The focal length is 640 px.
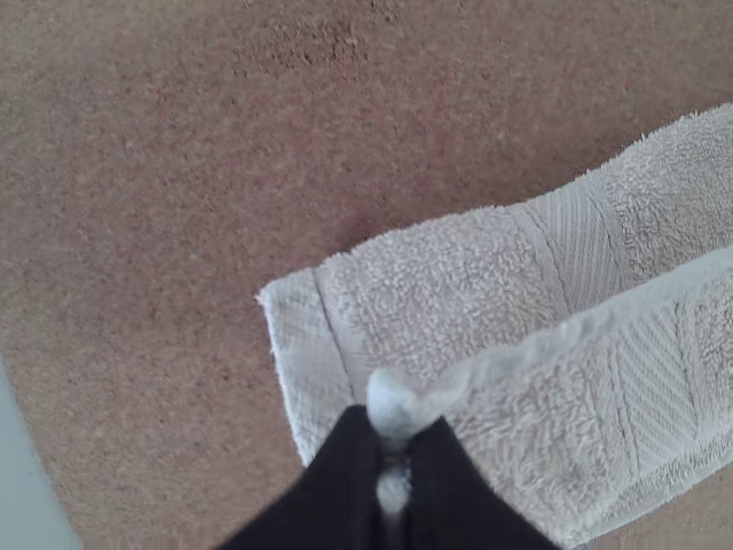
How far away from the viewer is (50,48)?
0.513ft

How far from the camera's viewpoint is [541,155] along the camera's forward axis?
0.178 metres

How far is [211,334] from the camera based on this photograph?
168mm

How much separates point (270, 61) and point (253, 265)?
5.8 cm

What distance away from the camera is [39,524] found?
0.167 metres

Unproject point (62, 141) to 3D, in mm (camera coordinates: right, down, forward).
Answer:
(-99, -43, 159)

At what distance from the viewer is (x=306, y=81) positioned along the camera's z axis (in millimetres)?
167

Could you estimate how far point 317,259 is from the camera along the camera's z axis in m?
0.170

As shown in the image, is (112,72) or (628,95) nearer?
(112,72)

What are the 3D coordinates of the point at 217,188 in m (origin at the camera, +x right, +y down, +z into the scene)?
(-0.049, -0.027, 0.166)

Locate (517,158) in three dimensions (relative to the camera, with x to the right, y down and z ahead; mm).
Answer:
(35, -37, 177)

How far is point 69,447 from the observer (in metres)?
0.165

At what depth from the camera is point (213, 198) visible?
0.166 meters

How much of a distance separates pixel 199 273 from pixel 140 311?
2.1 cm

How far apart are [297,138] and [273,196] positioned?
0.057 ft

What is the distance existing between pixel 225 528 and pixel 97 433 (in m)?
0.048

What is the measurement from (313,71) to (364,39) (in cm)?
1.8

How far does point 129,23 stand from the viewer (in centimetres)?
16.0

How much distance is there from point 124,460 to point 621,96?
19.0cm
